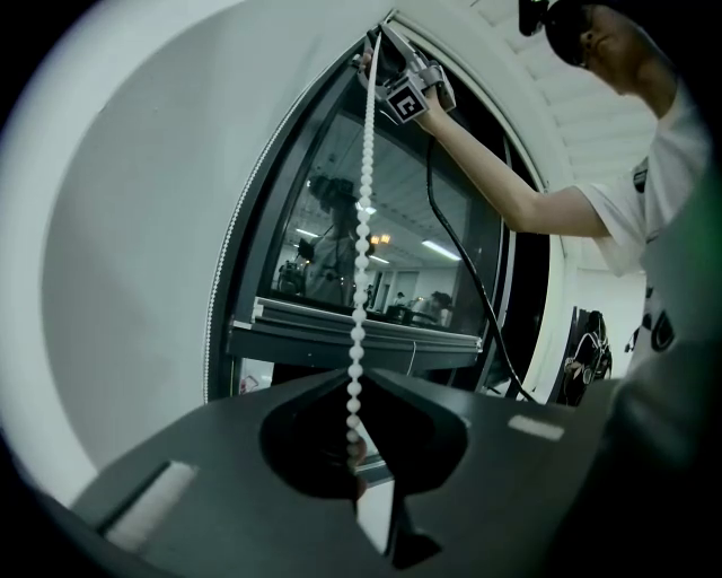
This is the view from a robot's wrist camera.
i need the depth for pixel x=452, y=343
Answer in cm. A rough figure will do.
It's about 47 cm away.

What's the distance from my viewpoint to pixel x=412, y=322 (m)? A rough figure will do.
Roughly 0.42 m.

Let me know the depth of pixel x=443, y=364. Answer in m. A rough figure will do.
That's 0.46 m.

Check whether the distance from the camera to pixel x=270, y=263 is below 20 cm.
no

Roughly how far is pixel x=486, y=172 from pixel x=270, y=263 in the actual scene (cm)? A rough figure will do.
Estimated: 41 cm.

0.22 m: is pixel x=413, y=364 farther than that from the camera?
yes

